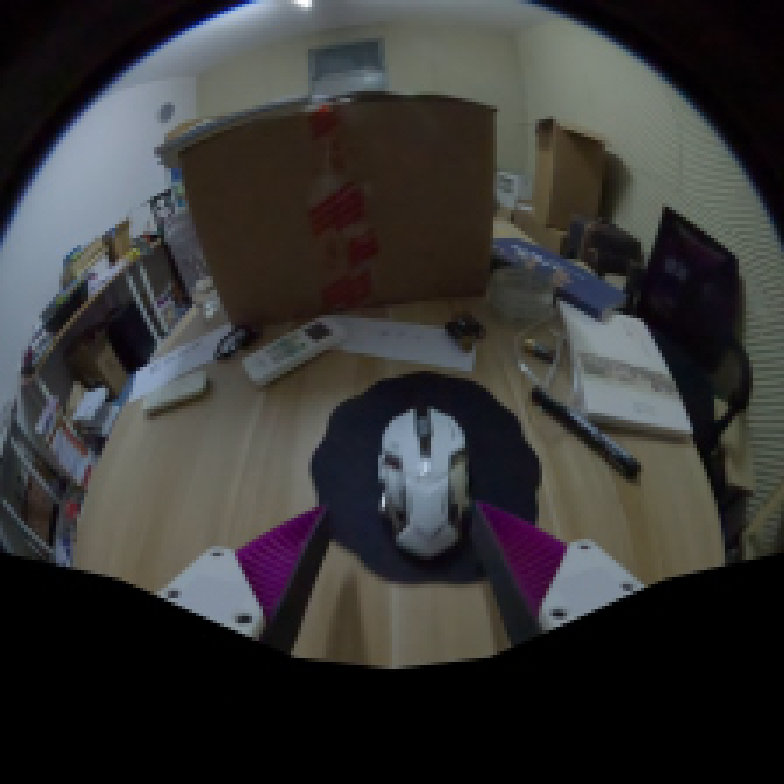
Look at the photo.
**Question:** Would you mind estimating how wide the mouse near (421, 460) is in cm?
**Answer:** I'd estimate 6.1 cm.

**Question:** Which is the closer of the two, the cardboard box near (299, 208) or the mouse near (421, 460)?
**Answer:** The mouse is in front.

